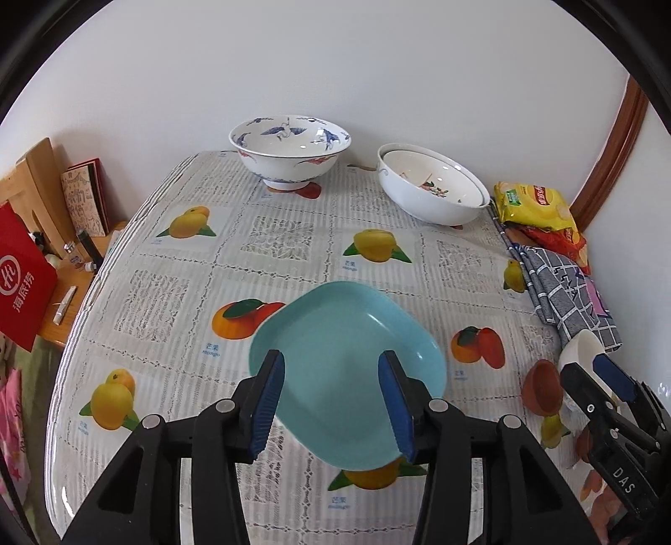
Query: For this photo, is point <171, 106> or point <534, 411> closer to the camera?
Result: point <534, 411>
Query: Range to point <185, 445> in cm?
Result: approximately 6.1 centimeters
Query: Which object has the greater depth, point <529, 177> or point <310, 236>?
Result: point <529, 177>
